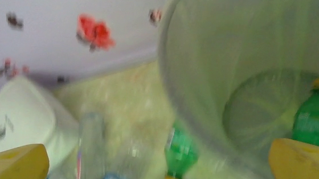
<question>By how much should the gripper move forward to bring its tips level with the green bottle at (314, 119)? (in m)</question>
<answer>0.189 metres</answer>
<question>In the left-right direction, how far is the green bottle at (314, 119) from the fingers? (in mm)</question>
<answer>right: 233 millimetres</answer>
